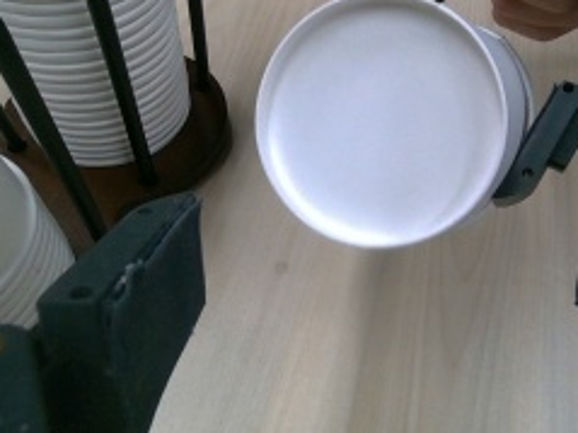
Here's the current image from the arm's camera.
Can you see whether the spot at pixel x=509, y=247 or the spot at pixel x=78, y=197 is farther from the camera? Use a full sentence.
As for the spot at pixel x=509, y=247 and the spot at pixel x=78, y=197, the farther away is the spot at pixel x=509, y=247.

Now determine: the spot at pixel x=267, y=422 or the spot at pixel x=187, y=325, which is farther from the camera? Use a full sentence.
Seen from the camera, of the spot at pixel x=267, y=422 and the spot at pixel x=187, y=325 the further one is the spot at pixel x=267, y=422.

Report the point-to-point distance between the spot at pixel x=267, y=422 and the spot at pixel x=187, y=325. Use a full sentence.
The 3D distance between the spot at pixel x=267, y=422 and the spot at pixel x=187, y=325 comes to 0.119 m.

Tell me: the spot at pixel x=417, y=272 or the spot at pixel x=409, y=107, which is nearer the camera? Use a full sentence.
Between the spot at pixel x=409, y=107 and the spot at pixel x=417, y=272, the nearer to the camera turns out to be the spot at pixel x=409, y=107.

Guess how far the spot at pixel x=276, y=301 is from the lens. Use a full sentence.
The picture puts the spot at pixel x=276, y=301 at a depth of 0.225 m.

